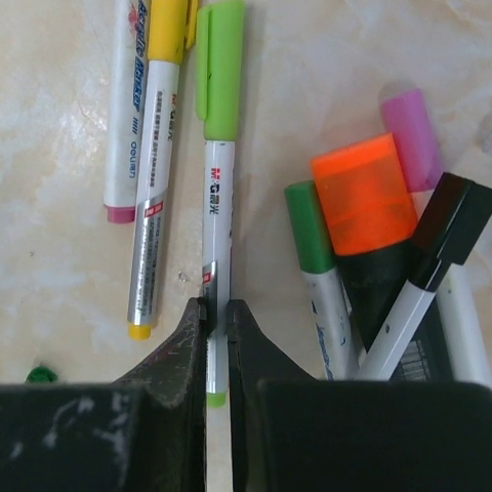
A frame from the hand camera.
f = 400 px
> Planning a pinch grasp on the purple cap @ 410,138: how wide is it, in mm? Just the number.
12
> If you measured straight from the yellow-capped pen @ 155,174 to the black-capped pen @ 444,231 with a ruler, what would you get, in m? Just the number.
0.091
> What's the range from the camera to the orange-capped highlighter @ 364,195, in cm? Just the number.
12.2
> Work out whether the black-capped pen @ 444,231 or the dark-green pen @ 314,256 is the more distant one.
dark-green pen
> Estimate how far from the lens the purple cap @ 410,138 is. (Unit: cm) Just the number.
12.0
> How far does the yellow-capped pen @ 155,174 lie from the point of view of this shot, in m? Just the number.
0.135
